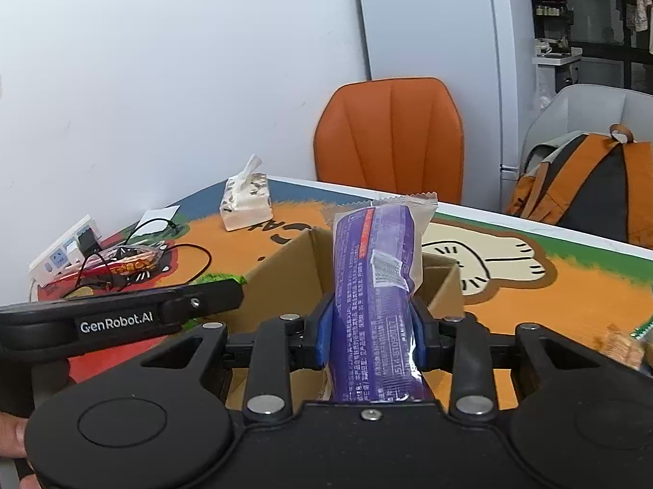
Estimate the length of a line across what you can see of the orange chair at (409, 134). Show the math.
Actual size: about 46.0 cm
Edge pixels: (318, 120), (464, 144)
Apparent size = sqrt((464 - 318)^2 + (144 - 120)^2) = 148 px
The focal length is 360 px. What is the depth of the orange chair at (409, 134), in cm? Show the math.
Distance = focal length * actual size / apparent size = 360 * 46.0 / 148 = 111.9 cm
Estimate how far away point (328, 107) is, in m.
1.116
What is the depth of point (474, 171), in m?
1.145
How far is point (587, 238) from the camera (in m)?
0.434
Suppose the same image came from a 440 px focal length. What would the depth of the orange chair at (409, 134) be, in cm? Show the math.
Distance = focal length * actual size / apparent size = 440 * 46.0 / 148 = 136.8 cm
